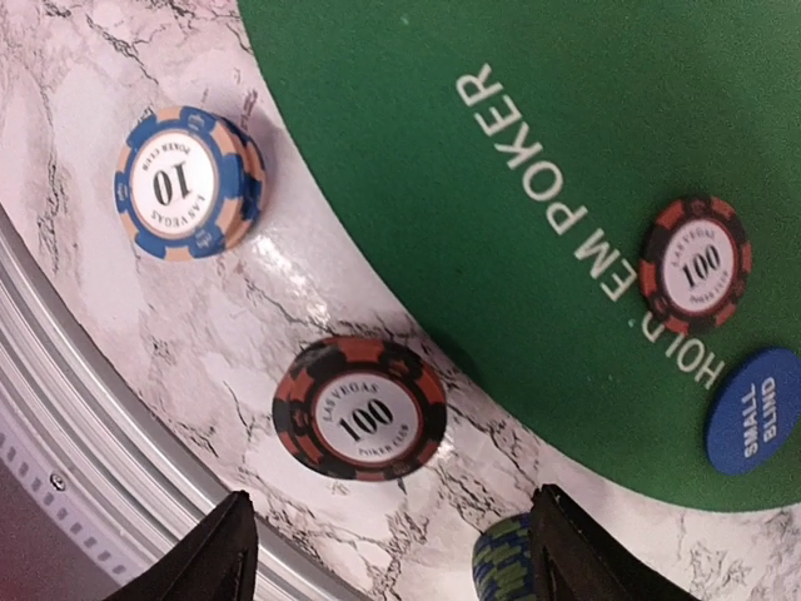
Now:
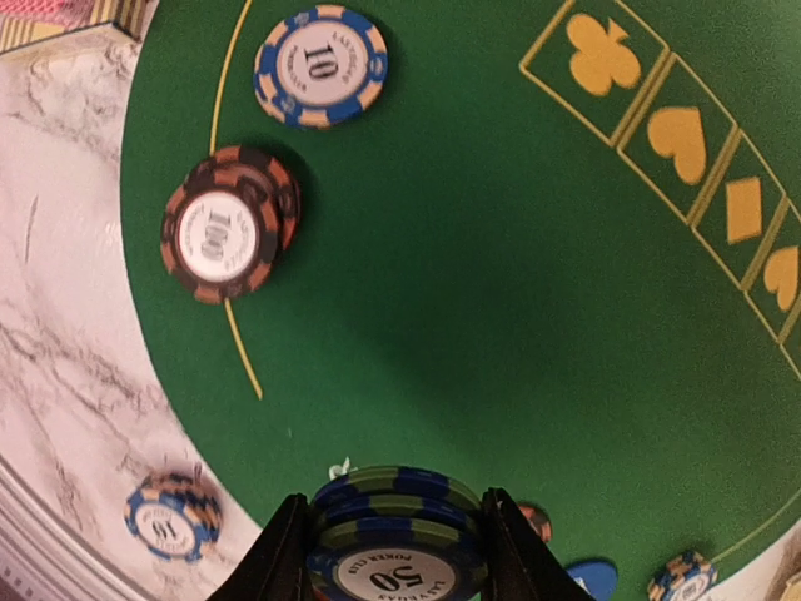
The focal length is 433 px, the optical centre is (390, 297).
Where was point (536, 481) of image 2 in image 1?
[730, 164]
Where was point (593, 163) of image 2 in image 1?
out of view
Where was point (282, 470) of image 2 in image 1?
[384, 80]
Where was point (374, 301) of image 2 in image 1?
out of view
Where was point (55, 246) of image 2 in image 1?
out of view
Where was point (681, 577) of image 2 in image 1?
out of view
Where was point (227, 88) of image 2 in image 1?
out of view
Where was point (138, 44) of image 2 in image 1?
out of view
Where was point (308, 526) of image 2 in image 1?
on the gripper
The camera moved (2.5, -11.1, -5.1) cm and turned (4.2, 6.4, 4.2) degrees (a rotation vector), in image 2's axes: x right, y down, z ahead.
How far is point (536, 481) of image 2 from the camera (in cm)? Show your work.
Match in image 1: (730, 164)
Lens distortion: too large to triangulate
Depth ≈ 15.7 cm
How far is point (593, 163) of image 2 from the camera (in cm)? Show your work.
Match in image 1: out of view, so can't triangulate
Depth ≈ 13.4 cm
